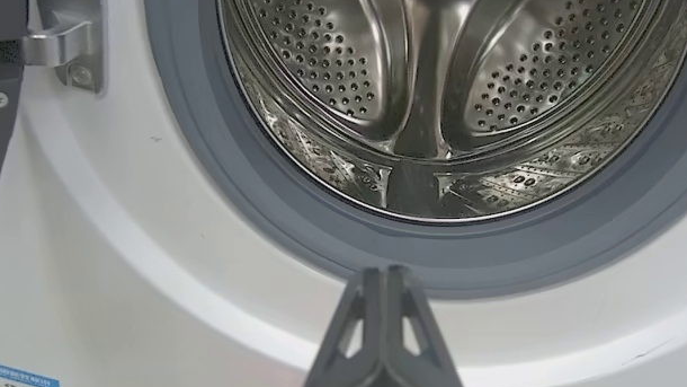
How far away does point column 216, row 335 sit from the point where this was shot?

Close to 41.1 centimeters.

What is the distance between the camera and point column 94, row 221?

Around 37.4 centimeters.

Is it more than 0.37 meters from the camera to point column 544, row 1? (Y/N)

Y

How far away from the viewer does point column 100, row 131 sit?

I'd say 36.1 centimeters.

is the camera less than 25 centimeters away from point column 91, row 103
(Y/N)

N

